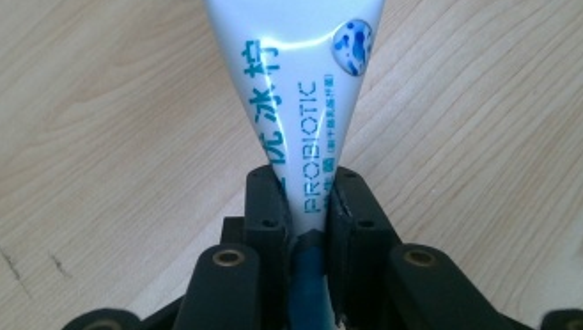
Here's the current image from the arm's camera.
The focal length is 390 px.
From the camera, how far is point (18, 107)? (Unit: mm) 209
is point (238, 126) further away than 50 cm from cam no
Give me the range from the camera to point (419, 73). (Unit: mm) 202
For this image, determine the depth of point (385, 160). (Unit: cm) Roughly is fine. 19
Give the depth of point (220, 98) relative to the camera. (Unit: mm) 204
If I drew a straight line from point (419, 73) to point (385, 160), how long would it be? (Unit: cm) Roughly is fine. 5
